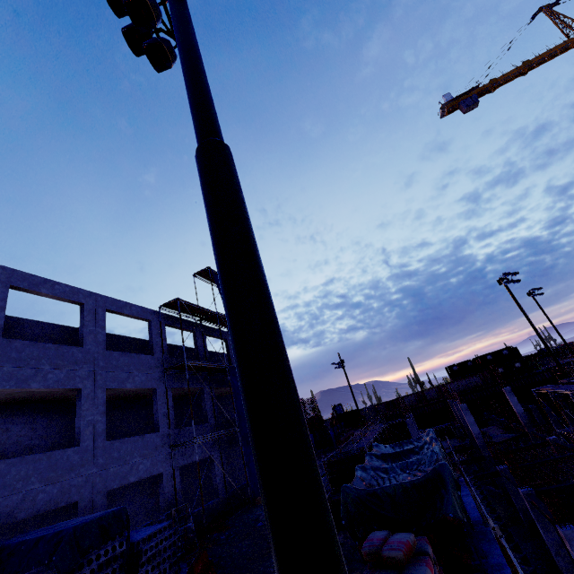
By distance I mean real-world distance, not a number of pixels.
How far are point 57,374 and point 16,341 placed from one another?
190 cm

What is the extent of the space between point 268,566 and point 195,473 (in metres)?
14.9

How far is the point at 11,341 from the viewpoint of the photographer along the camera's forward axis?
34.4ft

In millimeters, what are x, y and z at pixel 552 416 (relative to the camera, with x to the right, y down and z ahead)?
(31945, 15621, 34594)

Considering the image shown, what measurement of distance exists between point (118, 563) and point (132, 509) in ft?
36.6

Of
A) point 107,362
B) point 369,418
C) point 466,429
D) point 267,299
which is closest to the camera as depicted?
point 267,299

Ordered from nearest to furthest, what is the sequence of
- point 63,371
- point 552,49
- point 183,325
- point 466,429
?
1. point 63,371
2. point 183,325
3. point 466,429
4. point 552,49

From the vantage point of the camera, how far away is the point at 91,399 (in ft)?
40.1

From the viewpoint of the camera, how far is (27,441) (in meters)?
12.9

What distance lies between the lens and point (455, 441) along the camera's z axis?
3250 centimetres

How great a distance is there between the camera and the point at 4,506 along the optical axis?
8.69 m

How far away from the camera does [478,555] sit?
5.33 m

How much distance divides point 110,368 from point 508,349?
2558 inches

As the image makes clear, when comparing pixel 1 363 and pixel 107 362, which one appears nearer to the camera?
pixel 1 363

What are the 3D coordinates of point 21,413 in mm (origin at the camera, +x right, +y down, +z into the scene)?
(-12168, 5807, 13133)

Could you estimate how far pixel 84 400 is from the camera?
11977 millimetres

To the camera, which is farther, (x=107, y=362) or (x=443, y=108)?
(x=443, y=108)

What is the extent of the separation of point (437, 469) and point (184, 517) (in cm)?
1188

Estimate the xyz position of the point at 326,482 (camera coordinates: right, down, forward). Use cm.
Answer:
(217, 1092, 1599)

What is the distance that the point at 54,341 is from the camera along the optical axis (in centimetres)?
1566

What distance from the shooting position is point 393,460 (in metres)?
9.17

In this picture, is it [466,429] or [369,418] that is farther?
[369,418]

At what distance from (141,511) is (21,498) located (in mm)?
9299
